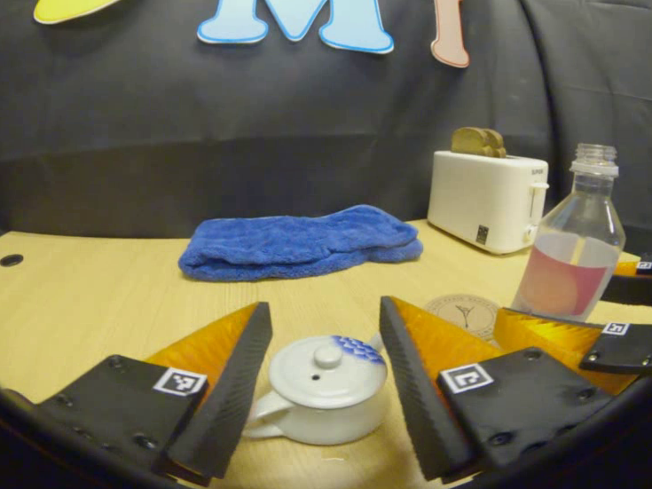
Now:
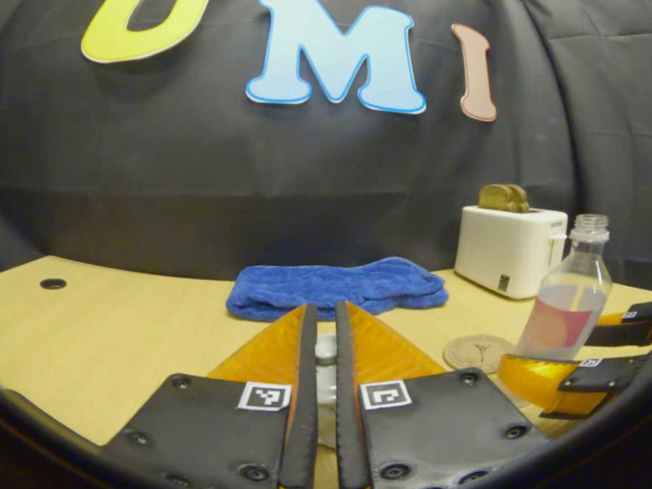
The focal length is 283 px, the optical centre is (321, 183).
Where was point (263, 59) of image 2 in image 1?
[218, 1]
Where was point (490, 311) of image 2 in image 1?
[470, 268]
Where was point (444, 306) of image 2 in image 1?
[419, 260]
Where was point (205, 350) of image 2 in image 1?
[155, 316]
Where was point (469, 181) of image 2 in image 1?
[441, 127]
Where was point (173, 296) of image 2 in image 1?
[127, 260]
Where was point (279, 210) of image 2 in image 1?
[235, 158]
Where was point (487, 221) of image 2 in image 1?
[461, 166]
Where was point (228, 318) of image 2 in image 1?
[181, 279]
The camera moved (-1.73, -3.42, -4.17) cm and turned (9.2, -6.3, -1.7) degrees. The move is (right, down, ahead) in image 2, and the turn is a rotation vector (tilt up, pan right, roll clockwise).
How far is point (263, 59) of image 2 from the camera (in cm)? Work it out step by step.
In image 1: (218, 1)
Lens distortion: too large to triangulate
Depth: about 52.8 cm
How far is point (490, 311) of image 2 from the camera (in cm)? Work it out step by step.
In image 1: (470, 268)
Lens distortion: too large to triangulate
Depth: about 36.0 cm
